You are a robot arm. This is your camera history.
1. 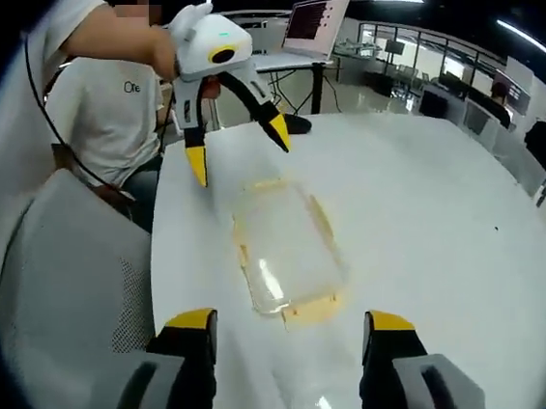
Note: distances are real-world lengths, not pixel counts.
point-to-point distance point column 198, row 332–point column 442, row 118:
418.3 centimeters.
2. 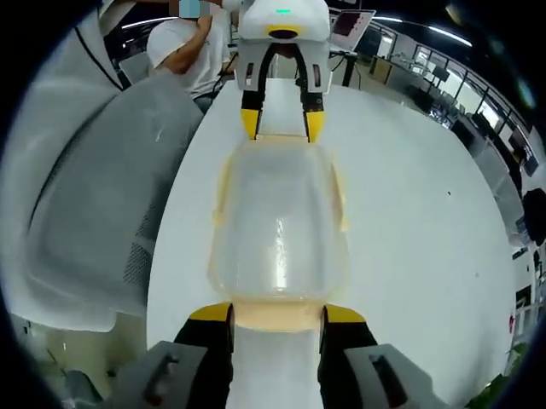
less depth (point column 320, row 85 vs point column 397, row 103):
Point column 320, row 85.
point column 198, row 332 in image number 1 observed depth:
7.8 centimeters.
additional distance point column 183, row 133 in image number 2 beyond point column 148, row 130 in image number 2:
8.4 centimeters.
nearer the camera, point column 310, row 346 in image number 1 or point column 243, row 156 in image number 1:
Point column 310, row 346 in image number 1.
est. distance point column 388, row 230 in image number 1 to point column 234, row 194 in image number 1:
22.8 centimeters.
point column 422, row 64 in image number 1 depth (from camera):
299.5 centimeters.
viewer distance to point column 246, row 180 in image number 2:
20.4 centimeters.
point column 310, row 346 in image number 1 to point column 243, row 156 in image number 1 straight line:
32.7 centimeters.
